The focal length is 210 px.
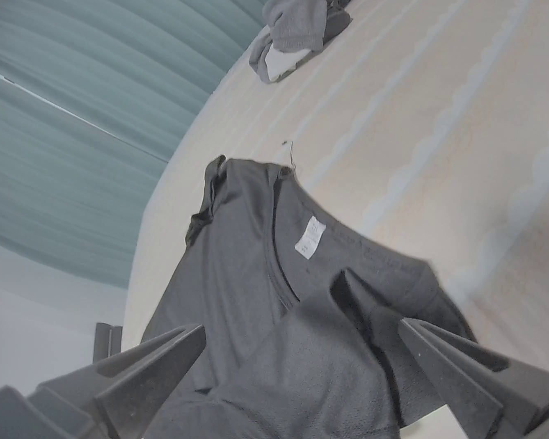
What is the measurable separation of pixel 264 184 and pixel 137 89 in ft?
5.056

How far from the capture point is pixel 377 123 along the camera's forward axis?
168 mm

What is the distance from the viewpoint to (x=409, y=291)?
0.104 m

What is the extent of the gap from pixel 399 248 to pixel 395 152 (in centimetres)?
7.7

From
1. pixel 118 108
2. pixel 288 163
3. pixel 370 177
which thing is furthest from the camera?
pixel 118 108

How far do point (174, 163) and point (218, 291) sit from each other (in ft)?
3.018

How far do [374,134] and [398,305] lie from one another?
14.0cm

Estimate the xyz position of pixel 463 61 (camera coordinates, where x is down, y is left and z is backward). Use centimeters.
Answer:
(-13.8, -15.9, -11.3)

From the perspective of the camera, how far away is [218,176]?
14.65 inches

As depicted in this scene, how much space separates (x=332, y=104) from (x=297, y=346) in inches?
9.73

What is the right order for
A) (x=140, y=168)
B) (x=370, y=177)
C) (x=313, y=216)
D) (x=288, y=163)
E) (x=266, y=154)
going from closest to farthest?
1. (x=370, y=177)
2. (x=313, y=216)
3. (x=288, y=163)
4. (x=266, y=154)
5. (x=140, y=168)

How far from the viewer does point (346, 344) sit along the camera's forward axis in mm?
111

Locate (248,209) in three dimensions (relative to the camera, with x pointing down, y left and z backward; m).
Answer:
(-0.013, 0.033, -0.265)

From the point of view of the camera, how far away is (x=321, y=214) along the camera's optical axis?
17.9 centimetres

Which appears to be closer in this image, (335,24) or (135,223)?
(335,24)

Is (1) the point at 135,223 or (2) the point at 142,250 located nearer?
(2) the point at 142,250

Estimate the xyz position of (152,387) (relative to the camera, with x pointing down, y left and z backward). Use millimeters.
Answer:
(57, 43, -56)

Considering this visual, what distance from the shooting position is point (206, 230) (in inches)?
14.08

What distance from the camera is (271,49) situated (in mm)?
355

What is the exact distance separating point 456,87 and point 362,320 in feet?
0.627

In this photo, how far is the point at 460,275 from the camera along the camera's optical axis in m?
0.088

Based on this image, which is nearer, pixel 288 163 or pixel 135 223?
pixel 288 163

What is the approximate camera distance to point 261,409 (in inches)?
5.20
